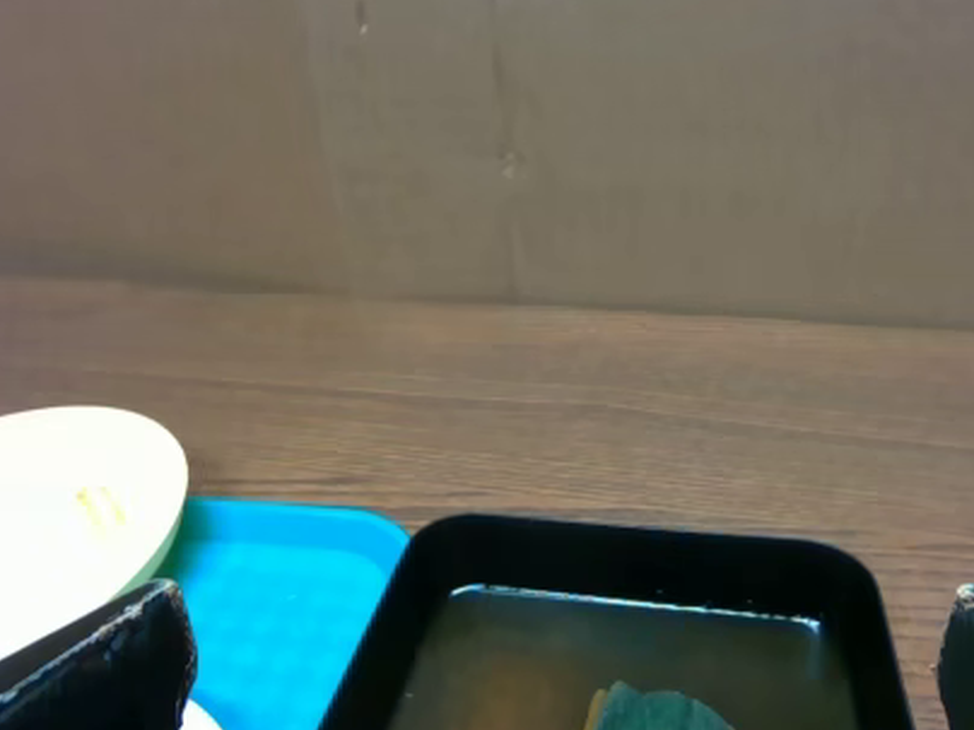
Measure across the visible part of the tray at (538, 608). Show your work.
Physical span ~ 19.1 cm
Opposite edges: (360, 645), (890, 645)
Span in pixels = 890 - 360 = 530 px
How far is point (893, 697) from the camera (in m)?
0.258
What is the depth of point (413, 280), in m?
0.658
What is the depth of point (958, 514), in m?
0.386
